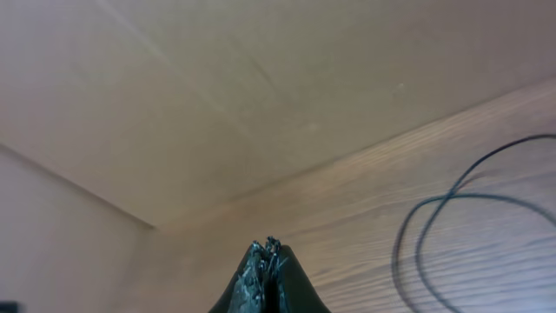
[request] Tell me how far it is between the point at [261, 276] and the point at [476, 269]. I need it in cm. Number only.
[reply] 43.0
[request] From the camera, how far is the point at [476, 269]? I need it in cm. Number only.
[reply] 37.6
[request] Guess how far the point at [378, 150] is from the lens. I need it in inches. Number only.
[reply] 24.0
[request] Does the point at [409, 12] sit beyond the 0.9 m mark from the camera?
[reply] No
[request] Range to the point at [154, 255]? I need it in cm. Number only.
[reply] 99.4
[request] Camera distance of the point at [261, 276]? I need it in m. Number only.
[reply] 0.069
